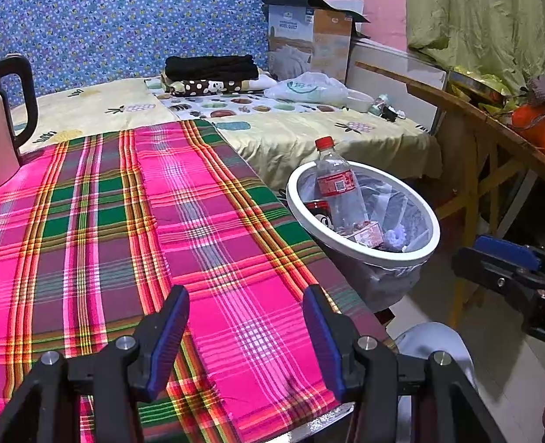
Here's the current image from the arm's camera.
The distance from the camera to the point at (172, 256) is ten inches.
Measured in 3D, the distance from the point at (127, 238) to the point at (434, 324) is fifteen inches.
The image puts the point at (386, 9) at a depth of forty-one inches.
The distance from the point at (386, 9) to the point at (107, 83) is sixty-one inches.
